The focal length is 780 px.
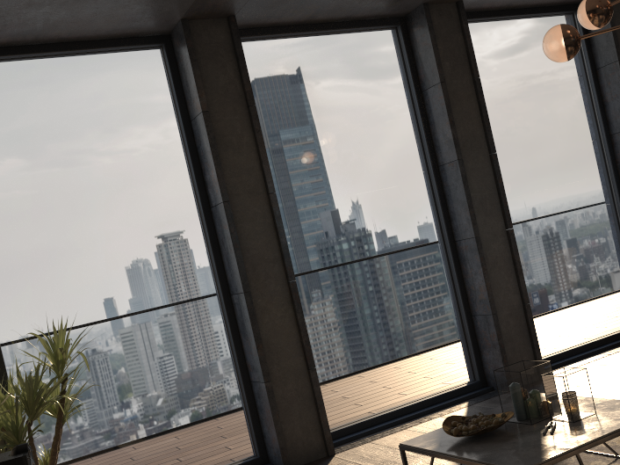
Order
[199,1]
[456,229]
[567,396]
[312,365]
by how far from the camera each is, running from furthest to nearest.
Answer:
[456,229] > [312,365] > [199,1] > [567,396]

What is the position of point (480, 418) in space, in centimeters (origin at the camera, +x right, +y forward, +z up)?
(84, 376, -92)

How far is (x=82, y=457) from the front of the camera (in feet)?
15.6

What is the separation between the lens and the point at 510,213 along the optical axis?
6415mm

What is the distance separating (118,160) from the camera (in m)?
5.09

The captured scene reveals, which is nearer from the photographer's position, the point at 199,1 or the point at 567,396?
the point at 567,396

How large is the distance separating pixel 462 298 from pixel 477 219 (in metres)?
0.64

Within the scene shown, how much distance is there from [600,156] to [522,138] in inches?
34.8

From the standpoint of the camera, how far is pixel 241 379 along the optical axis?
5206mm

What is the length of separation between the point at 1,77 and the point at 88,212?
0.96 metres

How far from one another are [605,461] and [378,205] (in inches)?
106

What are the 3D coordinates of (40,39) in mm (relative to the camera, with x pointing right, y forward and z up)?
(-1660, 4893, 1183)

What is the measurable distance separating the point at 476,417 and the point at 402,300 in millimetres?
2090

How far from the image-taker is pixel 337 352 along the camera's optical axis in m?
5.58

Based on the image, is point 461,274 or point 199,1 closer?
point 199,1

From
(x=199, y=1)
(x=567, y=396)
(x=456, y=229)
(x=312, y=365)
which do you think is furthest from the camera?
(x=456, y=229)

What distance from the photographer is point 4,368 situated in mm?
4599

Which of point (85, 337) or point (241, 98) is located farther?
point (241, 98)

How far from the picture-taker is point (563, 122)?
22.3 feet

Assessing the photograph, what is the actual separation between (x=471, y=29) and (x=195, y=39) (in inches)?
98.5

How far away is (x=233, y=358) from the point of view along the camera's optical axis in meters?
5.24

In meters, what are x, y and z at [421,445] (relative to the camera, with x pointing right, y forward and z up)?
(0.54, 3.70, -1.03)

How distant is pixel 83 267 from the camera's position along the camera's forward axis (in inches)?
193
